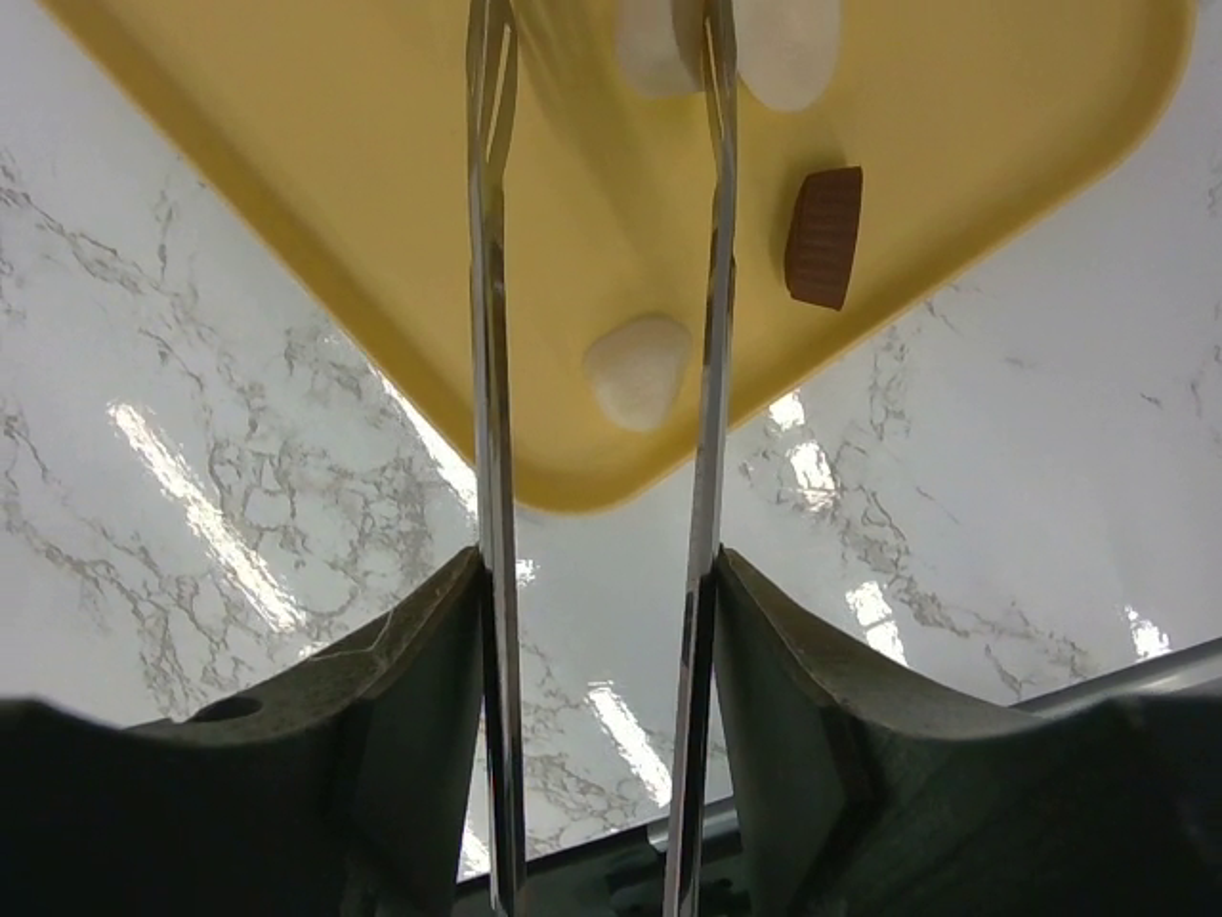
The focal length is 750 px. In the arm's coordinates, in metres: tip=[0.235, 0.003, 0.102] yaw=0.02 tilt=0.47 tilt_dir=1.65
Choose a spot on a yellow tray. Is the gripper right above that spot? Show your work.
Yellow tray: at (287, 134)
Spot straight below the gripper: (609, 414)
Offset right in the picture ≈ -0.087 m
Offset up in the picture ≈ 0.081 m
Picture right, in the arm's axes = (cos(yaw), sin(yaw)) = (cos(0.02), sin(0.02)) = (1.000, 0.020)
Picture up, in the arm's axes = (-sin(yaw), cos(yaw)) = (-0.020, 1.000)
Move = offset right · picture right + offset up · picture up = -0.087 · (1.000, 0.020) + 0.081 · (-0.020, 1.000) = (-0.089, 0.079) m
Target = tip + move = (0.235, 0.003) + (-0.089, 0.079) = (0.146, 0.082) m
Length of the move = √((-0.089)² + 0.079²) = 0.119 m
Lined up (within 0.02 m)? 0.119 ≥ 0.02, so no
